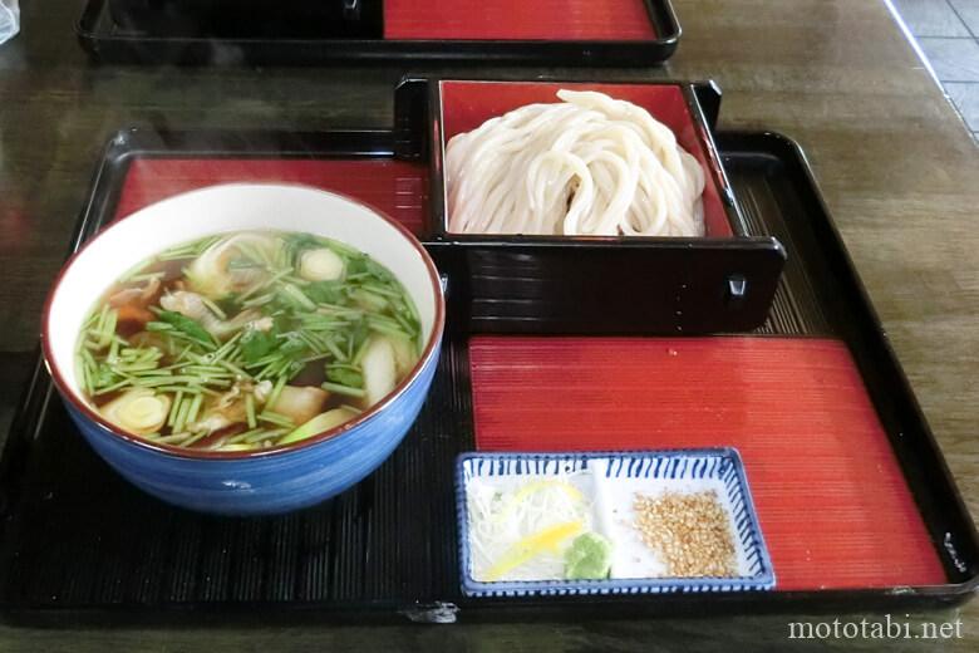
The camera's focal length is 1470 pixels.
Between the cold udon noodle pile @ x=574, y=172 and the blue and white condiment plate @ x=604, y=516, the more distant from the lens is the cold udon noodle pile.
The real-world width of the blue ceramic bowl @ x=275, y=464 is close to 17 cm.
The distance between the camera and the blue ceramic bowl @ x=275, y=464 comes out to 58 cm.
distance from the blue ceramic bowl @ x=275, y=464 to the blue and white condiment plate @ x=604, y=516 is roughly 15 cm
